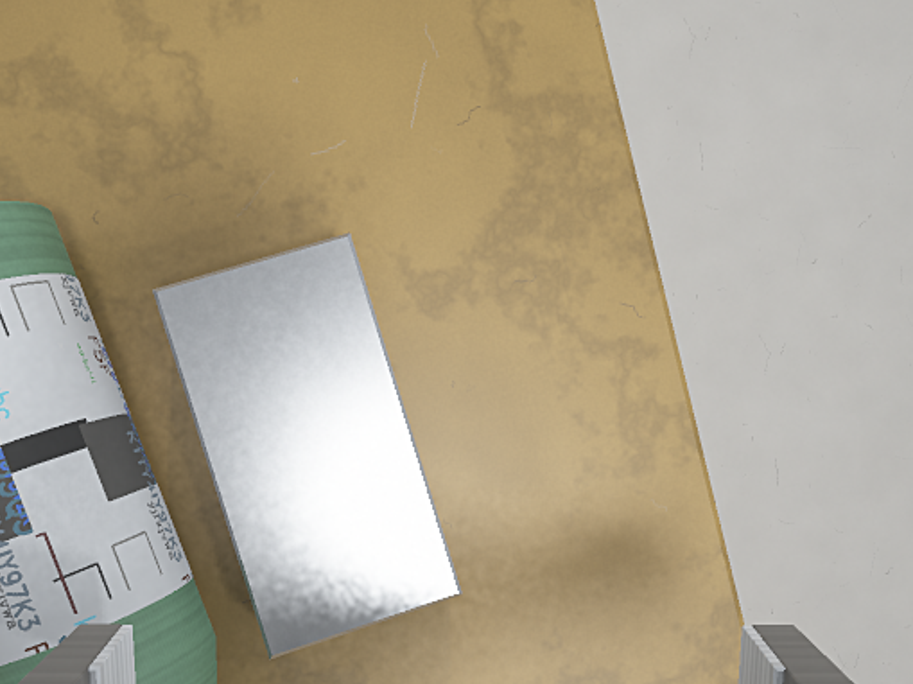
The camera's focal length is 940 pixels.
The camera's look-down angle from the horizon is 82°.
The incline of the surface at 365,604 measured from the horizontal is 0°.
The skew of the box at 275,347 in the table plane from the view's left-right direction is 73°.
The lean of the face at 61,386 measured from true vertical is 44°.
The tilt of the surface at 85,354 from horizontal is 69°.
